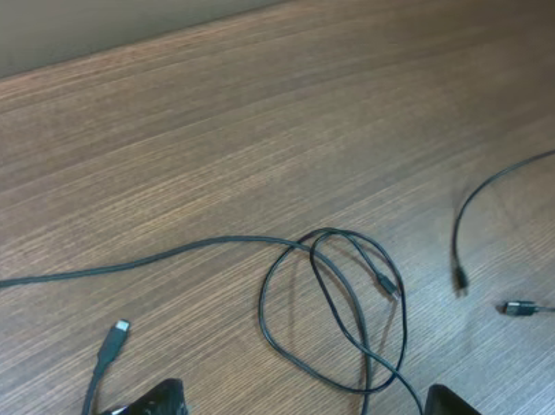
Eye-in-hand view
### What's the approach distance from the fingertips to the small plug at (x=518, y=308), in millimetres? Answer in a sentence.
Only counting the approach direction, the small plug at (x=518, y=308) is forward of the fingertip plane by 291 mm.

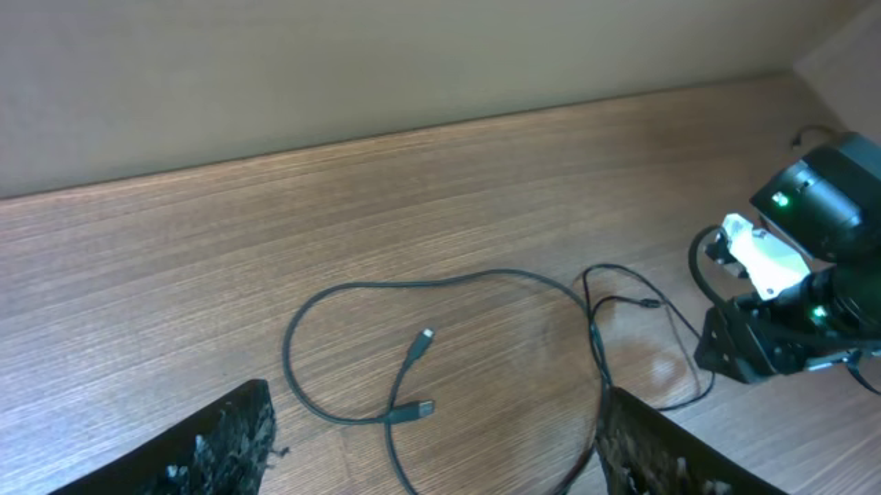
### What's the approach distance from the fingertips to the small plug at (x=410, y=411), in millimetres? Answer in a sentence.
Only counting the approach direction, the small plug at (x=410, y=411) is forward of the fingertip plane by 210 mm.

